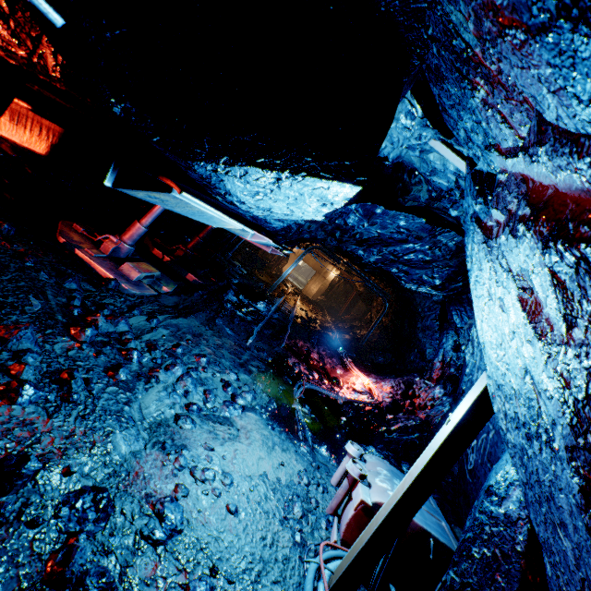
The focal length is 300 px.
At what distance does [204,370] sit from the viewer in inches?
183

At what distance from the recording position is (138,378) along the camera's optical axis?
3.51 meters

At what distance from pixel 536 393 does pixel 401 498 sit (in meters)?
1.94

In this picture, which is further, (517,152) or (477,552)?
(477,552)

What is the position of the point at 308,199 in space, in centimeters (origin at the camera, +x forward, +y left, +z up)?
(205, -9, 66)

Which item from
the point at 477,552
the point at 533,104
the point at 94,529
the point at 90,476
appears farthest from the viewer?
the point at 477,552

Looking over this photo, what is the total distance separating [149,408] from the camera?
10.7ft

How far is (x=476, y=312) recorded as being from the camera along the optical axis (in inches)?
79.4

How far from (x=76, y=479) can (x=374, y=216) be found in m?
5.85

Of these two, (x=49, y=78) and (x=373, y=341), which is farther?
(x=373, y=341)

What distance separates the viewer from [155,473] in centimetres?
262

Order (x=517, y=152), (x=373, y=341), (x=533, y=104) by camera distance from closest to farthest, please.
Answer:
(x=533, y=104) → (x=517, y=152) → (x=373, y=341)

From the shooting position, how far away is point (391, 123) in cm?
150

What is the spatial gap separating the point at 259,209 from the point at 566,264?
192 cm

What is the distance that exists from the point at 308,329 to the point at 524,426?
1227 cm

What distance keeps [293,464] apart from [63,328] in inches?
130

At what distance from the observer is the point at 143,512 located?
2268 mm

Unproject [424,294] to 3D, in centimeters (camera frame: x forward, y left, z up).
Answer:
(1014, -442, 5)

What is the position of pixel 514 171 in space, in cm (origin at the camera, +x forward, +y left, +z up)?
(118, -87, 49)

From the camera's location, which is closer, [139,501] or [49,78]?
[49,78]

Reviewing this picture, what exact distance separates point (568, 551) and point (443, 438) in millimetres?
1318

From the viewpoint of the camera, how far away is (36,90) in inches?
55.4

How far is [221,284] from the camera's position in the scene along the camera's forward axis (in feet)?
33.2
